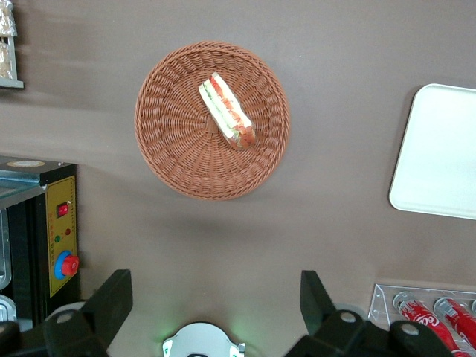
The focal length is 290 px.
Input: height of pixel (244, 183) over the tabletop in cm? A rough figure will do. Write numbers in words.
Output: four centimetres
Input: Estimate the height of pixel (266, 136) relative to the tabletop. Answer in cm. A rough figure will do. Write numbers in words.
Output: two centimetres
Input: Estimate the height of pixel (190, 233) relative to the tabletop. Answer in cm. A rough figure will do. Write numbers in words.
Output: zero centimetres
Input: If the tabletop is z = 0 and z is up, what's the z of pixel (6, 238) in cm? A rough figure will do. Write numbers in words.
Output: twelve centimetres
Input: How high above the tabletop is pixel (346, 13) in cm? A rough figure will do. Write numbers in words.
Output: zero centimetres
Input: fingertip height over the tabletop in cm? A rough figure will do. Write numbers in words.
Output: forty-six centimetres
